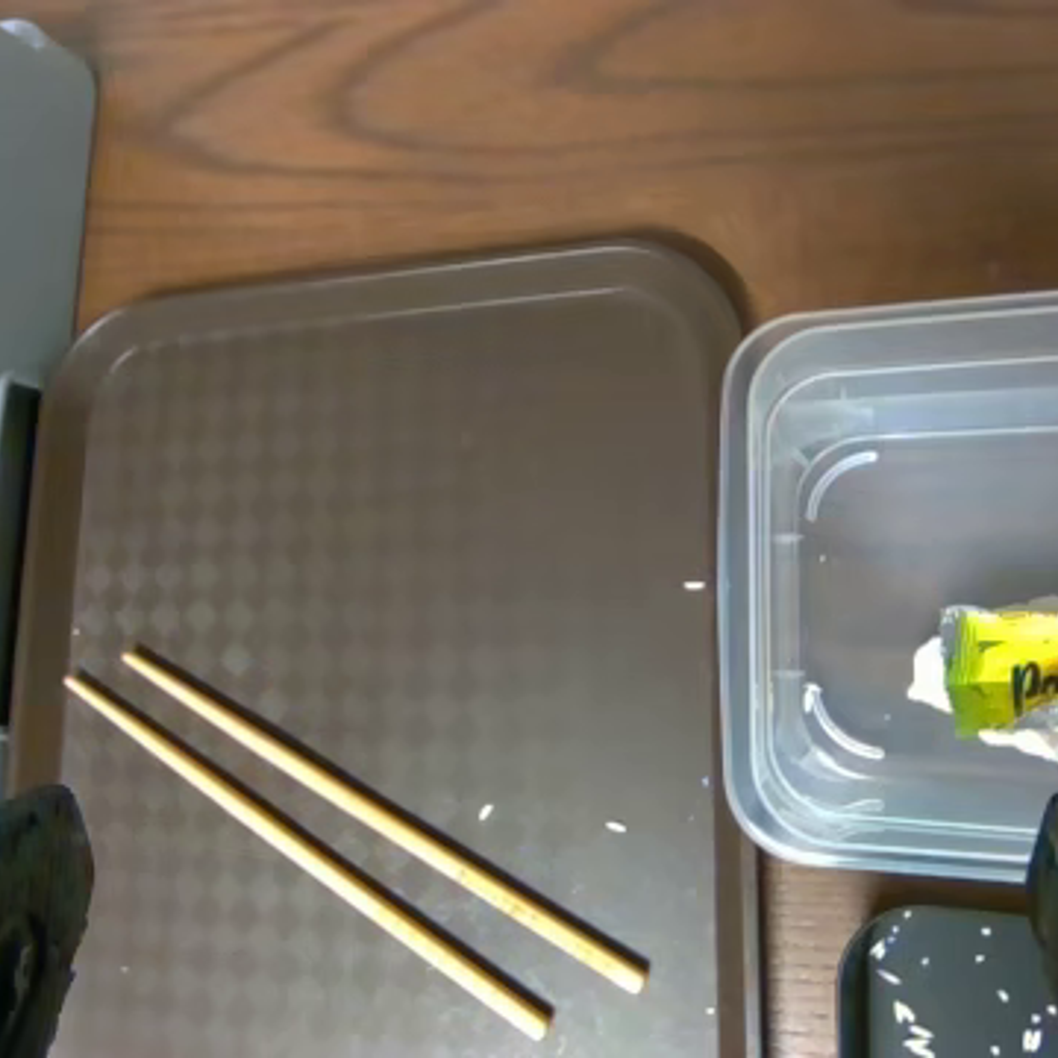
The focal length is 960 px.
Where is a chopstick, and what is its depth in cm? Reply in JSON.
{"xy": [395, 827], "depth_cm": 35.1}
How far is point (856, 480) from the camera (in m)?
0.323
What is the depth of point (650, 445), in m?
0.348
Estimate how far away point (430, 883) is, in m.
0.346
